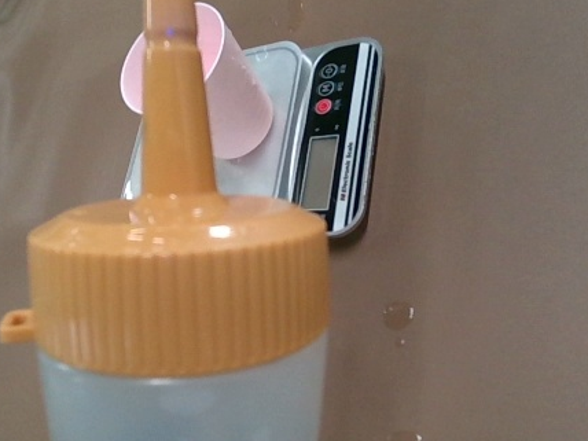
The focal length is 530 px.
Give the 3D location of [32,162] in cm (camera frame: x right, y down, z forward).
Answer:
(-28.5, -6.3, 55.7)

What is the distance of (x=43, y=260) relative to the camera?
6.7 cm

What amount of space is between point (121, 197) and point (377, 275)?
0.834ft

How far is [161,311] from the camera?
63mm

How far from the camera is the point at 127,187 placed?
44.0 cm

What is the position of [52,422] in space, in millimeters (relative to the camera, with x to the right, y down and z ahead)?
(-34, 29, 72)

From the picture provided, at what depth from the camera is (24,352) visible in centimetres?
46.2

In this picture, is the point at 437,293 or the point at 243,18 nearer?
the point at 437,293

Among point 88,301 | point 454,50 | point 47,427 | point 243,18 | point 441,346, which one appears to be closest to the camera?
point 88,301

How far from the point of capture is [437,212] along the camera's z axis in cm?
33.1

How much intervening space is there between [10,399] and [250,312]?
1.574ft

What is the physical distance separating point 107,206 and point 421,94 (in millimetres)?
321

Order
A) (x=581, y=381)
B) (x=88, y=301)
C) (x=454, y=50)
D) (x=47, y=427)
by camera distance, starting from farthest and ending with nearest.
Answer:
(x=47, y=427), (x=454, y=50), (x=581, y=381), (x=88, y=301)

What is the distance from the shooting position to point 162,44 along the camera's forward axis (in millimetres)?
77

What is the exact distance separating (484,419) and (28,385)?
0.373m

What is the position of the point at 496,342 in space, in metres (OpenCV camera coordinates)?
(0.108, 0.066, 0.291)

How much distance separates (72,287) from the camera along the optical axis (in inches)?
2.53

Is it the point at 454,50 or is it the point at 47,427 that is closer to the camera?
the point at 454,50

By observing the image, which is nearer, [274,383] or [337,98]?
[274,383]

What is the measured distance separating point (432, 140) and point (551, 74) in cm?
7.6

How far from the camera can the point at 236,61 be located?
0.311m

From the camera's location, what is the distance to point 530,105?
32.9cm

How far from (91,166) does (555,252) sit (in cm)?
40.4
